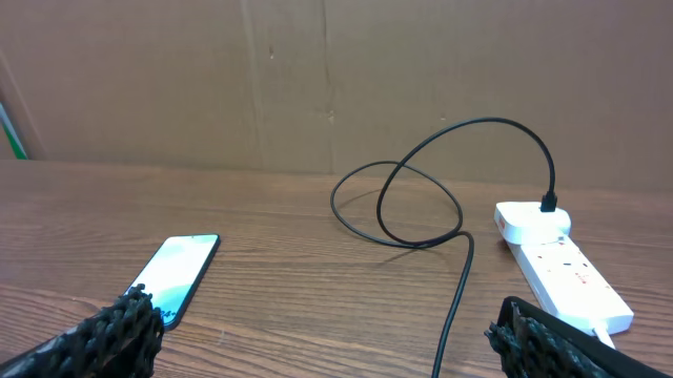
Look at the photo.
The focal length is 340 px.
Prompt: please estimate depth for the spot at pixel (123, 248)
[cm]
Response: 46.3

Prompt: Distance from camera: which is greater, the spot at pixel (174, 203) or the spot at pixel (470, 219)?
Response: spot at pixel (174, 203)

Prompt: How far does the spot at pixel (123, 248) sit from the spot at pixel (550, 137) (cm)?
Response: 65.0

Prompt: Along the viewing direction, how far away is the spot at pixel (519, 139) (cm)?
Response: 54.4

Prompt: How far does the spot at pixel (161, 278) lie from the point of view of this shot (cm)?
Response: 38.6

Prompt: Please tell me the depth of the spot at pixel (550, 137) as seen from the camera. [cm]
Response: 53.0

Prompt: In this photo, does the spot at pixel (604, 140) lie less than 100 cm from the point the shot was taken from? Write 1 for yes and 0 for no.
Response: 1

